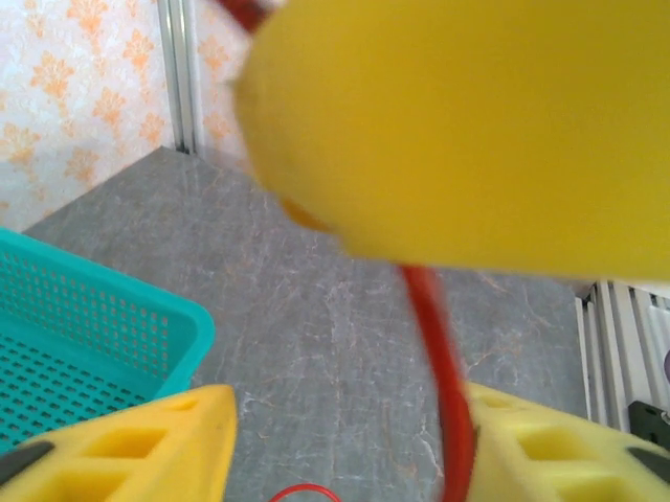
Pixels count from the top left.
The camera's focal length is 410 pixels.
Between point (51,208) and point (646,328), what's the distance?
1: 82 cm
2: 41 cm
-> 1
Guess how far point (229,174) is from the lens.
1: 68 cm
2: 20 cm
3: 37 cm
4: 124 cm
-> 1
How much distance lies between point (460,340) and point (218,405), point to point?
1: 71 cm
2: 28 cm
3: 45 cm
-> 3
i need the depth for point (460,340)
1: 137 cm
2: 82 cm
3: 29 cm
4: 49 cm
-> 4
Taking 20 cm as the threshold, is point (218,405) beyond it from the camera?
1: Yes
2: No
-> 2
